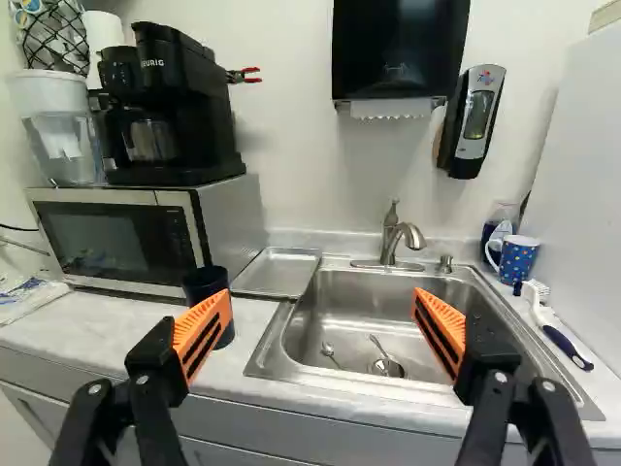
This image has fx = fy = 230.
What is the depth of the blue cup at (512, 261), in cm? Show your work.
Actual span ≈ 15.0 cm
Edges: (512, 235), (512, 284)
Span in the image = 284 - 235 = 49 px
Distance = focal length · actual span / span in the image = 230 · 15.0 / 49 = 70.4 cm
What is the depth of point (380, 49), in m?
0.499
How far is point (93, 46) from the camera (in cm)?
61.6
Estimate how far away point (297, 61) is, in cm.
72.7
